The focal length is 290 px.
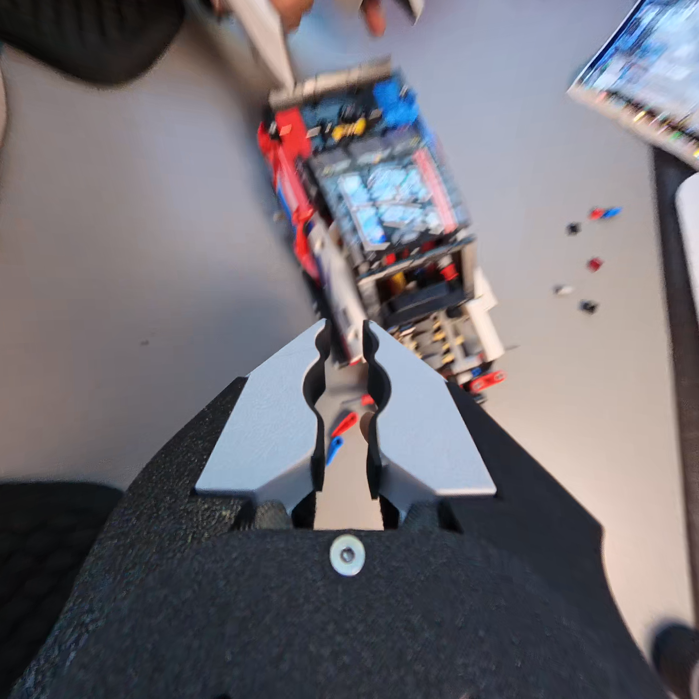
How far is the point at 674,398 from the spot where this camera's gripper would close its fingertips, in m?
0.265

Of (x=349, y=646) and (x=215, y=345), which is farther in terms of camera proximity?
(x=215, y=345)

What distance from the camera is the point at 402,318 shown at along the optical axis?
0.579 ft

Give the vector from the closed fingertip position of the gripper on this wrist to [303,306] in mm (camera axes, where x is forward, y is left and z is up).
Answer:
(76, 36, 19)

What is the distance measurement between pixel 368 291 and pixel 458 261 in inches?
2.42

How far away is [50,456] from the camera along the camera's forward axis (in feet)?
0.669

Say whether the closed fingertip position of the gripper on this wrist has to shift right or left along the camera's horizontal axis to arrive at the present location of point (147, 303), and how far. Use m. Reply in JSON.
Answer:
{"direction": "left", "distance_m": 0.155}

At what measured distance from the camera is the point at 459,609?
0.143 ft

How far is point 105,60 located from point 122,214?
132 mm

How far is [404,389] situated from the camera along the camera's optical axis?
91 mm

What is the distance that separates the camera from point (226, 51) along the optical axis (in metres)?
0.265

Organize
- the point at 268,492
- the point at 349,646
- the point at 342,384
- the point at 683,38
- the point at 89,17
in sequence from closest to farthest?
the point at 349,646, the point at 268,492, the point at 342,384, the point at 89,17, the point at 683,38

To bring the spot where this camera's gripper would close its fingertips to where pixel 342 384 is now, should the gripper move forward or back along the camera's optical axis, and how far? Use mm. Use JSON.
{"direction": "forward", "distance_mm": 67}

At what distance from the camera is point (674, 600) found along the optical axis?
7.92 inches

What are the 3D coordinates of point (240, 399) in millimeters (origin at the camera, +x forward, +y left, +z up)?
(86, 32, -15)

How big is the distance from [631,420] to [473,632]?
0.875 ft

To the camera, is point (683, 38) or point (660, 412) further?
point (683, 38)

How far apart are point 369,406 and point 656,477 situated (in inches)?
8.53

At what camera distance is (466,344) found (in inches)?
7.56

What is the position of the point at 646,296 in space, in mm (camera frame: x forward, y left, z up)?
(239, -242, 43)

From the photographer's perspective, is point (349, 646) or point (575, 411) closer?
point (349, 646)

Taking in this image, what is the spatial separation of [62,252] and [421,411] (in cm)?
30.0

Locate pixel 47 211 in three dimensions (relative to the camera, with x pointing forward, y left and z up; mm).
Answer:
(234, 241, 110)

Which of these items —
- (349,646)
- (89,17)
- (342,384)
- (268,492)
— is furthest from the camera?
(89,17)

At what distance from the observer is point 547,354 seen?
0.228 m

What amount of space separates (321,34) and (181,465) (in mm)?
377

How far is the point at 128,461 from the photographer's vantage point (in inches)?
8.09
